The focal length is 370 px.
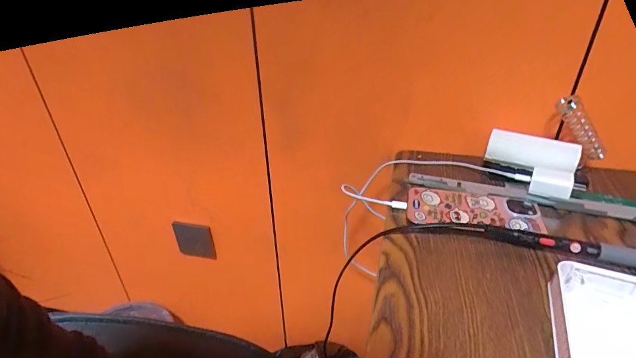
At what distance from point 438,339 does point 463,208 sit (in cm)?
16.7

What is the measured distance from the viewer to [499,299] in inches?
12.55

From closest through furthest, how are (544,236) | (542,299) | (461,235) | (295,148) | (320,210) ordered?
(542,299) → (544,236) → (461,235) → (295,148) → (320,210)

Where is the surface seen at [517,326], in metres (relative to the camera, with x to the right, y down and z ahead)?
(0.161, 0.120, 0.297)

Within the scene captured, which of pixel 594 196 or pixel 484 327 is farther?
pixel 594 196

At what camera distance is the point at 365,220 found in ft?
2.08

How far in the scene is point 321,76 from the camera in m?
0.32

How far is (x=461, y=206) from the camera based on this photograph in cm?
41.3

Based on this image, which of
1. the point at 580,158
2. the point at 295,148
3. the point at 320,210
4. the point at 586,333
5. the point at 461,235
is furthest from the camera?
the point at 320,210

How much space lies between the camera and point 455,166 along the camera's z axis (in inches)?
19.17

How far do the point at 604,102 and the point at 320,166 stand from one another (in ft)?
1.23

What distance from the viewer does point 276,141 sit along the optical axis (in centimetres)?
52.6

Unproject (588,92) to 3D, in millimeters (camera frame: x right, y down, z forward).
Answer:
(323, -103, 438)

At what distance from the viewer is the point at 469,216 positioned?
400 millimetres

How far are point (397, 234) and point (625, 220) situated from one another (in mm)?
246

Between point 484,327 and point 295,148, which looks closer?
point 484,327

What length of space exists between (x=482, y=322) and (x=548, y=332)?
0.05 m

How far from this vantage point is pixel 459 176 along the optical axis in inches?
18.43

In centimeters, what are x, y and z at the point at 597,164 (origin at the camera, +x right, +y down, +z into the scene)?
(36.1, -1.8, 47.5)

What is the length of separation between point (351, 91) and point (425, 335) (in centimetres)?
25.8

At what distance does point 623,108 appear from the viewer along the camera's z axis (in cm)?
44.1

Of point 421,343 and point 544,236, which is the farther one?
point 544,236

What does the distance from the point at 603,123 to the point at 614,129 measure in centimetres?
1.6
